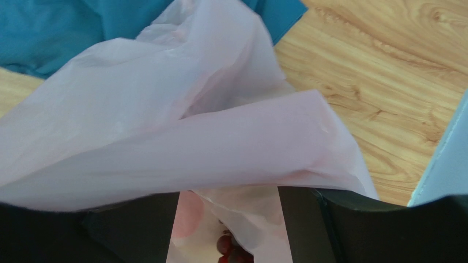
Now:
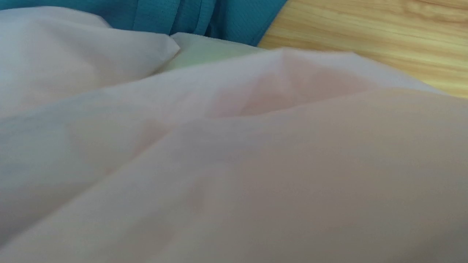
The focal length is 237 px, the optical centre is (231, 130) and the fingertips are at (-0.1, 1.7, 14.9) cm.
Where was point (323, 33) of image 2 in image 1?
[318, 46]
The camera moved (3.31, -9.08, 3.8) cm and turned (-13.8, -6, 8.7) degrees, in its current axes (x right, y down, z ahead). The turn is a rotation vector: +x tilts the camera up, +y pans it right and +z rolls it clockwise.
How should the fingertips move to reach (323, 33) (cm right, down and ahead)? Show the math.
Match in image 1: (318, 46)
Lens distortion: small
With the camera's turn undone = (318, 46) rotated by (13.8, 6, -8.7) degrees = (341, -49)
Shift in y = -49 - 33 = -82 px
Pixels from centre = -49 - 130 = -179 px
Depth = (focal length * move down - pixels from centre * move ahead) / shift = (237 * (-9.08) - (-179) * 3.8) / (-82) = (-2151.96 - (-680.2)) / (-82) = -1471.76 / (-82) = 17.9 cm
Right of the camera = (x - centre x) * depth / focal length = (323 - 231) * 17.9 / 237 = 6.9 cm
Down from the camera = (y - centre y) * depth / focal length = (33 - 130) * 17.9 / 237 = -7.3 cm
Offset = (right, down, depth) - fingertips = (6.9, -7.3, 17.9) - (-0.1, 1.7, 14.9) = (7.0, -9.0, 3.0) cm
Between the fingers? no
